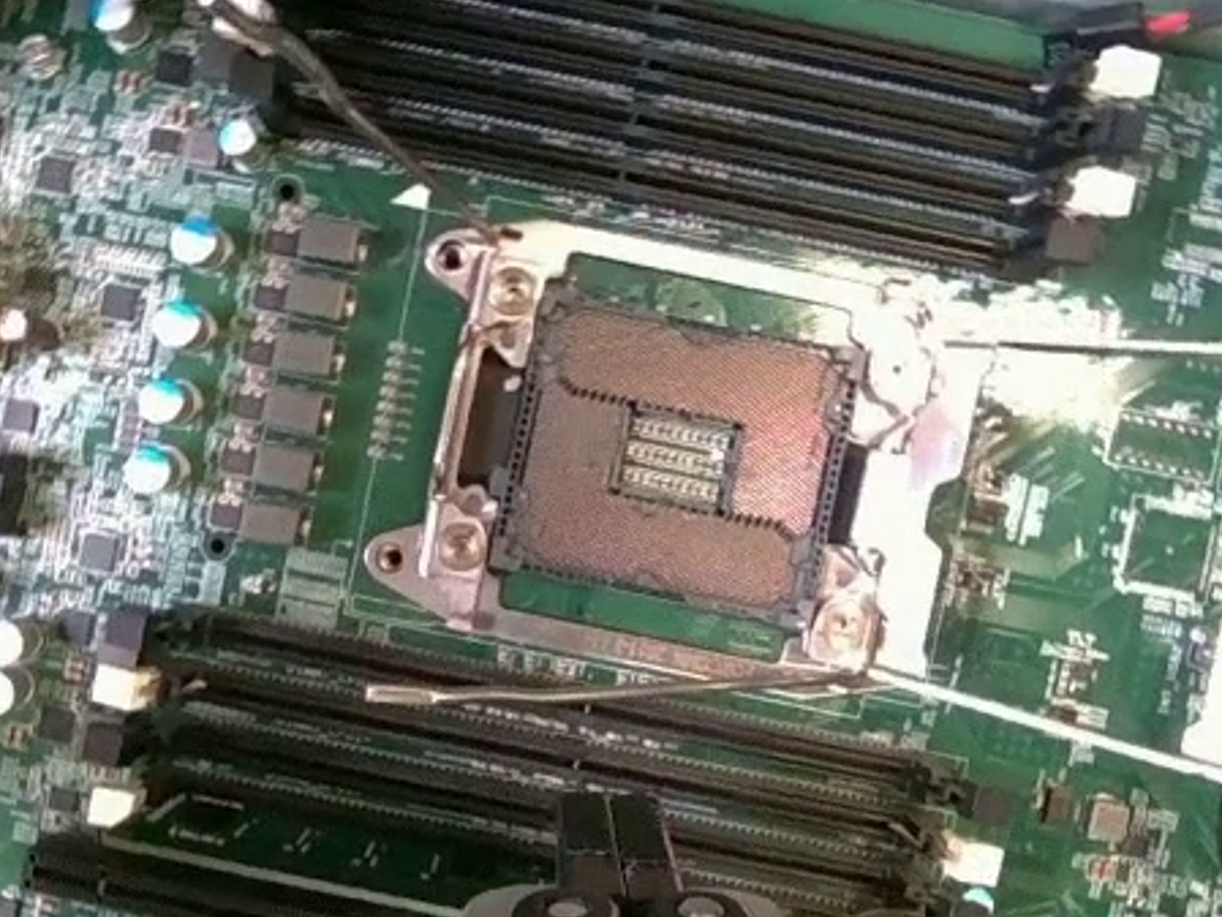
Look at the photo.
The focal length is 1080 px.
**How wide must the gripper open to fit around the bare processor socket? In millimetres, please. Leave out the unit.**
58

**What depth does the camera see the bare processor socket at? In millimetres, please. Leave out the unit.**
194

